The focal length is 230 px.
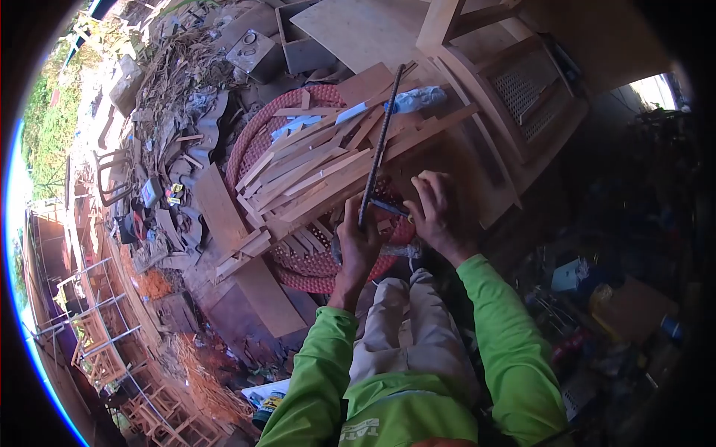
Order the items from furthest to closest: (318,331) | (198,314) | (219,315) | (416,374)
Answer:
(198,314) → (219,315) → (416,374) → (318,331)

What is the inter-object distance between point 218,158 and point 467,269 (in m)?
1.386

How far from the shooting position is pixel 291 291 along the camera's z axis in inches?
47.10

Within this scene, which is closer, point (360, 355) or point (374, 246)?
point (374, 246)

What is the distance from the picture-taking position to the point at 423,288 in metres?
1.010

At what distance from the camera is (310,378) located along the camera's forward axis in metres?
0.300

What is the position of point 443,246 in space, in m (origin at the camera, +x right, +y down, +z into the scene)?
(0.154, 0.044, 0.396)

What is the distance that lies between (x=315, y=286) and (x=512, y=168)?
0.663m

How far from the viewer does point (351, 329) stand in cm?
37.9

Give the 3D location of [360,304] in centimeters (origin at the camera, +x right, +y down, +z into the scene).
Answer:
(1.0, 46.8, 124.7)

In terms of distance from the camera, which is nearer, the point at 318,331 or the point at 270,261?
the point at 318,331

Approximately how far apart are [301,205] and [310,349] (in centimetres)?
29.5

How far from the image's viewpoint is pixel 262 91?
1.167 m

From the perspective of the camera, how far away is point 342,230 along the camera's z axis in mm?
398

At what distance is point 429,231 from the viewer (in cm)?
40.3

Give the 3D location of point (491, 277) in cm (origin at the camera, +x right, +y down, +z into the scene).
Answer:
(22.9, 9.5, 34.2)

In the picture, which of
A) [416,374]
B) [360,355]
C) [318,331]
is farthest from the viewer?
[360,355]

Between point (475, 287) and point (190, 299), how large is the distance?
2.129 metres

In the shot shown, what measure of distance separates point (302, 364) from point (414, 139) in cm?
47.4

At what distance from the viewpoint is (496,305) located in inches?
12.39

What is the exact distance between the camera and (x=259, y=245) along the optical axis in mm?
515

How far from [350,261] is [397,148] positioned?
0.777 ft

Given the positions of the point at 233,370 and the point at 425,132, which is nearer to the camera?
the point at 425,132
